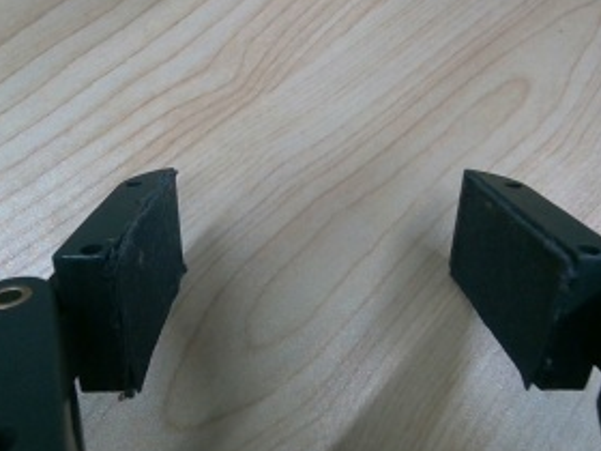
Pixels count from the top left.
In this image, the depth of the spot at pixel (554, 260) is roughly 6.7 centimeters.
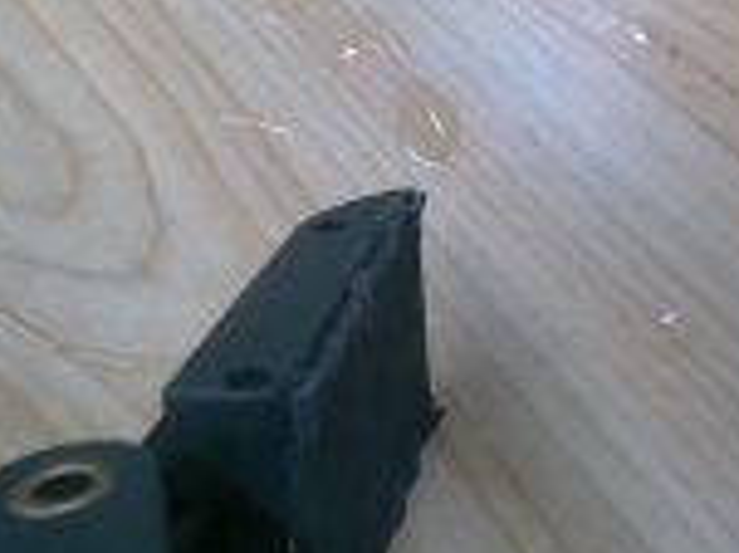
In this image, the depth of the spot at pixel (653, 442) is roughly 10.3 centimeters.
